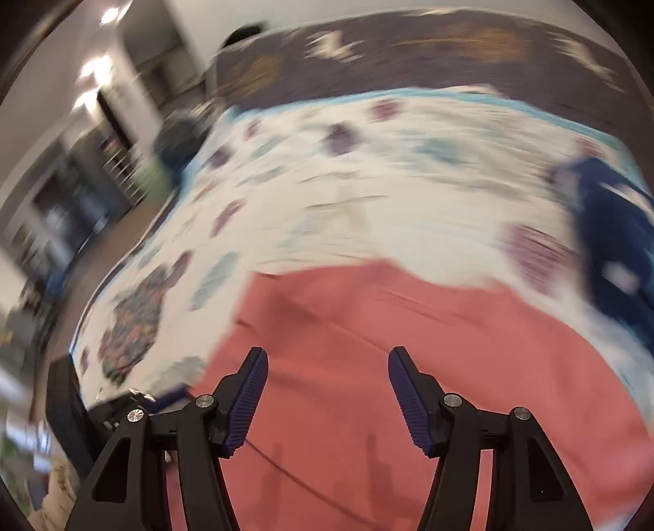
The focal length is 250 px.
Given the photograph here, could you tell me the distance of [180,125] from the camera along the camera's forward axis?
78.7 centimetres

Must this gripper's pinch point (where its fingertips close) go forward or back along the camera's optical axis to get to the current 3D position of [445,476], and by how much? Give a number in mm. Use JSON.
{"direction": "back", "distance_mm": 85}

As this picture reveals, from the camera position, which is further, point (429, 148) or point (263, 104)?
point (263, 104)

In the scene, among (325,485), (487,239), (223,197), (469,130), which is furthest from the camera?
(223,197)

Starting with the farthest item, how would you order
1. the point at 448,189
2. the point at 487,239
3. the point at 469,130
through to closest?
the point at 469,130, the point at 448,189, the point at 487,239

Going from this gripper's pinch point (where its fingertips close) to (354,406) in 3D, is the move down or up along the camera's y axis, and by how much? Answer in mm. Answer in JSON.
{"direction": "down", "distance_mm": 57}

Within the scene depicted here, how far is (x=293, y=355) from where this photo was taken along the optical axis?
8.67 inches

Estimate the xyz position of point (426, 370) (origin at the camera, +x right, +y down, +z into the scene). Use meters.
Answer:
(0.075, 0.066, 0.179)

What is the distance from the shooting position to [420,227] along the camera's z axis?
0.909 feet

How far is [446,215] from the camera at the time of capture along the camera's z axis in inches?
10.97

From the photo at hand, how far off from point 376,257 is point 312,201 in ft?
0.574

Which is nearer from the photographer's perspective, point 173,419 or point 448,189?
point 173,419

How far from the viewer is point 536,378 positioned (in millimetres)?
140

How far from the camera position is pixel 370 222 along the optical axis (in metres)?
0.307

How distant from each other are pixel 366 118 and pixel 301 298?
54.9 cm

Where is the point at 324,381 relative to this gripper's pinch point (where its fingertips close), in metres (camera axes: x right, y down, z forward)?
(-0.005, 0.042, 0.069)

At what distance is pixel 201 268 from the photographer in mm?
474

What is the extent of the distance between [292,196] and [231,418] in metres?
0.410

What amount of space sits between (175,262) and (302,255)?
49.3 cm

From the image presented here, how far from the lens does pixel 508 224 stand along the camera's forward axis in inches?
9.57

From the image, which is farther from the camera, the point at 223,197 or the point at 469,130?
the point at 223,197

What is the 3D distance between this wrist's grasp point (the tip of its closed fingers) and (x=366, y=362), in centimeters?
8.0

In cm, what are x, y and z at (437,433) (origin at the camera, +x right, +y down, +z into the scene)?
(3.3, 4.6, 6.3)

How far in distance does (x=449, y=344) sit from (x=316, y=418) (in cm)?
12.2

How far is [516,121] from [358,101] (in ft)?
1.450

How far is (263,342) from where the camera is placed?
238mm

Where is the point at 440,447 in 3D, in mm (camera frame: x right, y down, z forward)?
(34, 49, 60)
